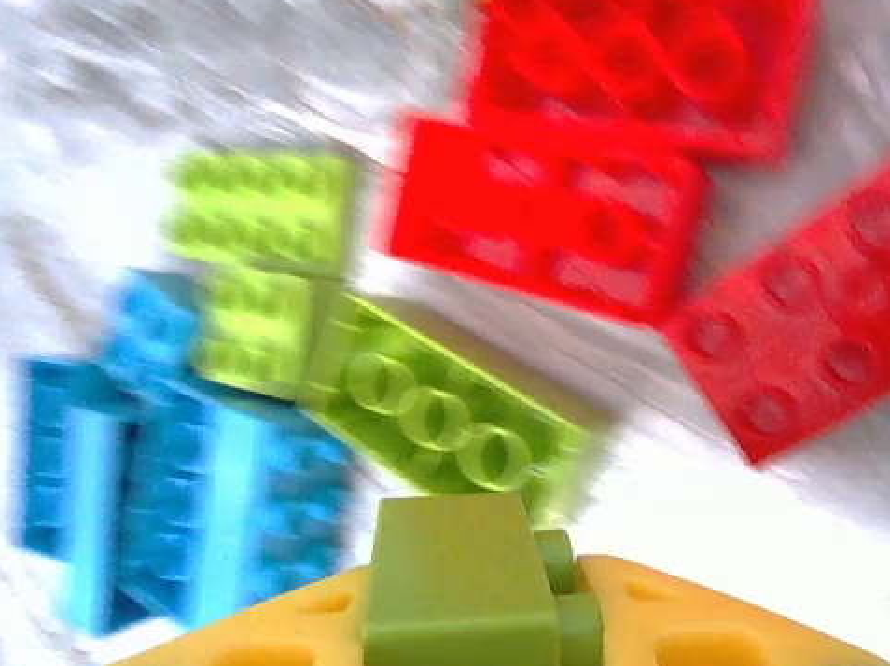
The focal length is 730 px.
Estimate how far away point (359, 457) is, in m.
0.194
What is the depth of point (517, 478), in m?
0.149
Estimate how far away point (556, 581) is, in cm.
8.6
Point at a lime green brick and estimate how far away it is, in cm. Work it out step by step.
Location: (458, 590)
Edge pixels: (361, 630), (601, 630)
Apparent span = 601 − 361 = 240 px
True span ≈ 2.3 cm
Distance from the camera = focal length × true span / apparent span = 730 × 2.3 / 240 = 7.0 cm
